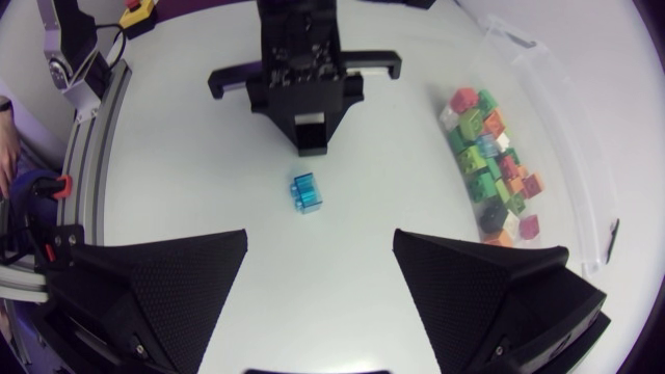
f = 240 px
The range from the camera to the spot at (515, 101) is 17 cm.
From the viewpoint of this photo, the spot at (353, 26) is 38 cm away.
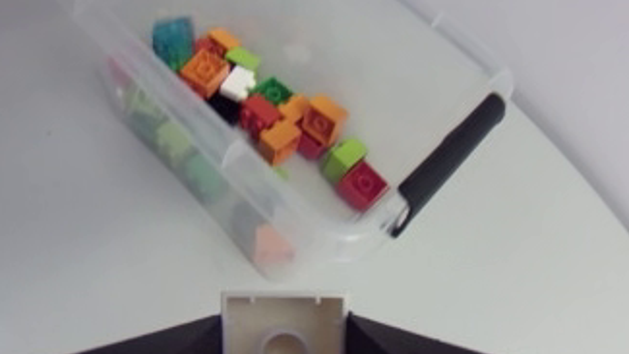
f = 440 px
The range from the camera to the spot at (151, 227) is 34 cm.
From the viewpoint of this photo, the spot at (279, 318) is 10 cm away.
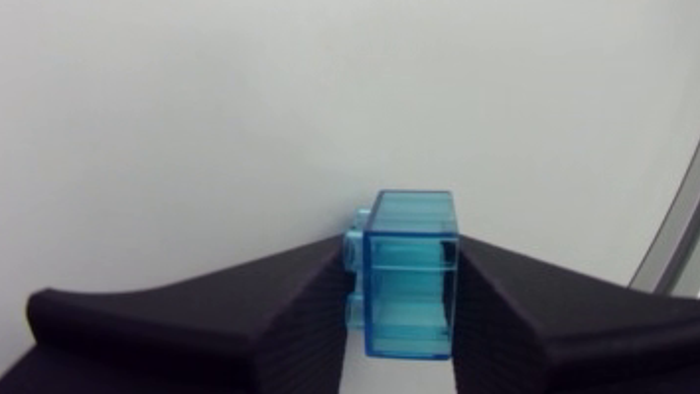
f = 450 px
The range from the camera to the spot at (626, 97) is 16 cm.
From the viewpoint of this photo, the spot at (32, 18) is 9 cm away.
